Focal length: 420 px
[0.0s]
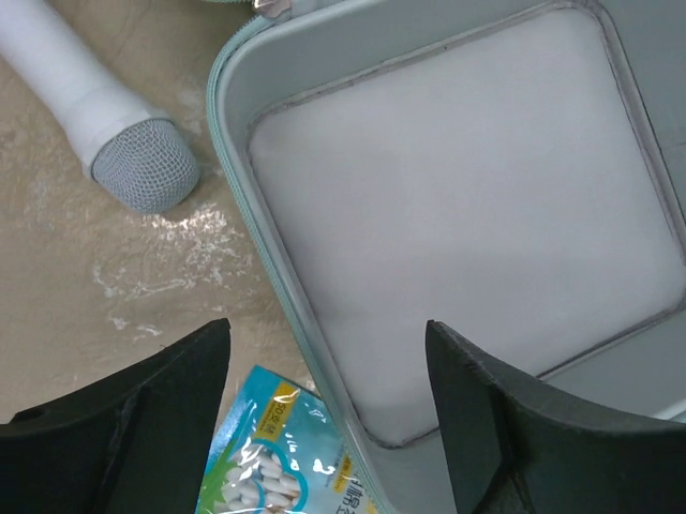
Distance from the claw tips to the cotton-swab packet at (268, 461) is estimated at 123 millimeters.
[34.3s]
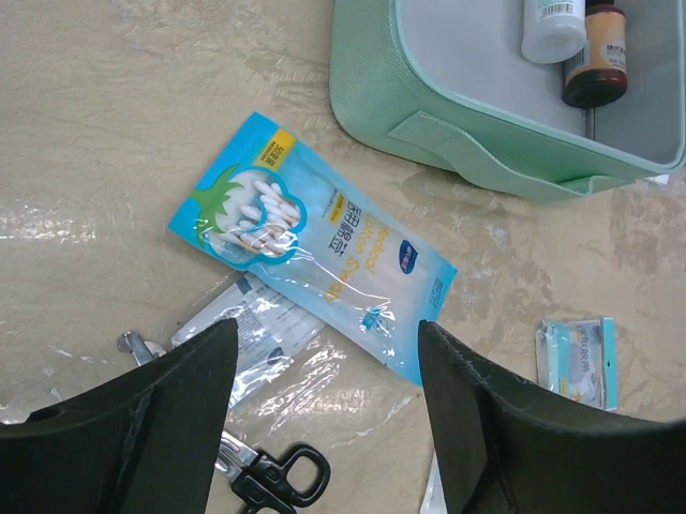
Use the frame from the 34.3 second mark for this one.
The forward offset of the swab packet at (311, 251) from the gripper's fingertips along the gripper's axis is 81 millimeters.
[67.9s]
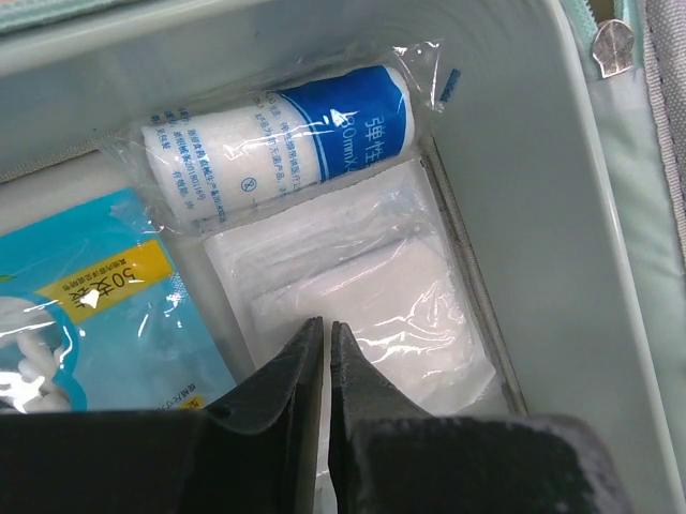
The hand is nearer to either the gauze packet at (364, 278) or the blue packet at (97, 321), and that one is the gauze packet.
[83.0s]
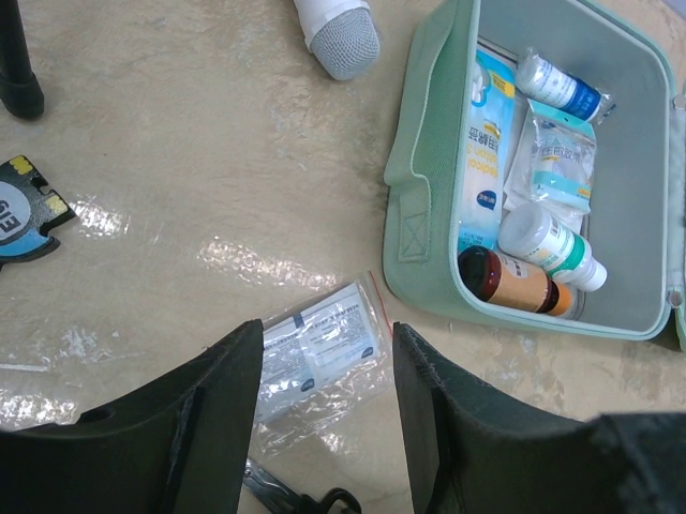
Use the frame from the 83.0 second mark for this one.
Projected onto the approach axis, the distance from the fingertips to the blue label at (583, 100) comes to 279 millimeters.
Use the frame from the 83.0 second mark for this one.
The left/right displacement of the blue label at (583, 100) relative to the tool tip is 224 millimeters right.
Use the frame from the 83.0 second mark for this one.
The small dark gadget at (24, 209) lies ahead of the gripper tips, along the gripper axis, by 81 millimeters.
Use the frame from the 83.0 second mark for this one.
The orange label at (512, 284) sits 201 millimeters from the gripper's fingertips.
